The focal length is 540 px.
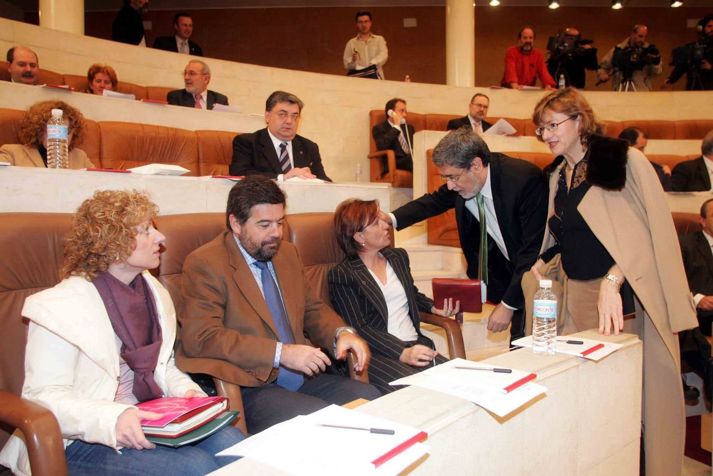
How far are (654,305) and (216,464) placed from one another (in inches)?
55.1

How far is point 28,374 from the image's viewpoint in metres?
1.33

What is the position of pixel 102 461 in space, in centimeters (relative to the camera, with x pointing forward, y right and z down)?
(128, -61, 53)

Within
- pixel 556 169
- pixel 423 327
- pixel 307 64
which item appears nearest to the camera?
pixel 556 169

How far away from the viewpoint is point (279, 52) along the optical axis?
890 centimetres

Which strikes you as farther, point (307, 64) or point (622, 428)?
point (307, 64)

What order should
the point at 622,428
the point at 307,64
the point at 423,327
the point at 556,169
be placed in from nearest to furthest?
1. the point at 622,428
2. the point at 556,169
3. the point at 423,327
4. the point at 307,64

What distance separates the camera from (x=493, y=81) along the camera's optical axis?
931 centimetres

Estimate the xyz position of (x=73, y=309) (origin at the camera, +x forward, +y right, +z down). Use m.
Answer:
(1.39, -0.73, 0.18)

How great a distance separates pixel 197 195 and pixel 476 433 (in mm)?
1576

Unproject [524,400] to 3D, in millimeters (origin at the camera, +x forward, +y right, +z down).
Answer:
(1150, 359, 346)

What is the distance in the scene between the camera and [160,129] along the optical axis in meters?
3.60

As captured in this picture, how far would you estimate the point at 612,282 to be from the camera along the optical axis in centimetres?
170

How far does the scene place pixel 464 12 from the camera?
7.00 meters

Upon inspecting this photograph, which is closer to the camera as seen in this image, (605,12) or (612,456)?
(612,456)

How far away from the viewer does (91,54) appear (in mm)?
4898

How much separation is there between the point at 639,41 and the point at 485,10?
9.85ft

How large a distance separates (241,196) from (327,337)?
59cm

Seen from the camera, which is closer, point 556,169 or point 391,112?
point 556,169

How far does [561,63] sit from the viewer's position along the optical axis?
23.4 feet

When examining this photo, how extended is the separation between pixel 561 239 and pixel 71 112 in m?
2.41

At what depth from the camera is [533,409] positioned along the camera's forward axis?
1.26m

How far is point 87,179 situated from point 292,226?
31.3 inches
